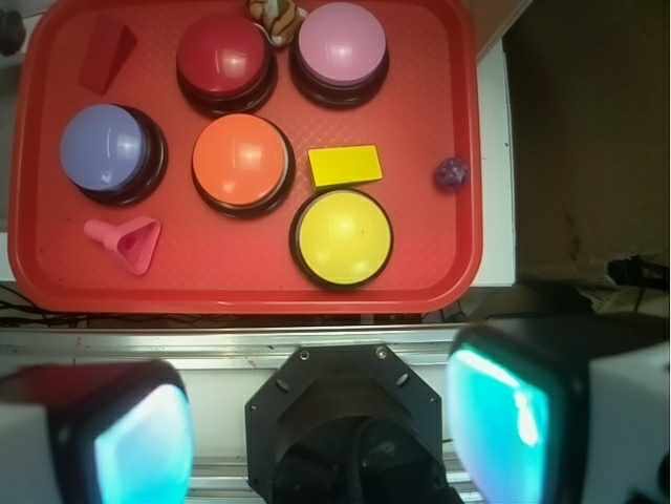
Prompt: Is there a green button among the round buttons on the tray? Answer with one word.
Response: No

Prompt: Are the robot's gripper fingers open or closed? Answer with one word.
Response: Open

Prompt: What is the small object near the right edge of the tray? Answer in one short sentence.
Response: It is a small, dark purple ball.

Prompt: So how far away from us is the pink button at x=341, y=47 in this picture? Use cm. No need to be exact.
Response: 26 centimeters.

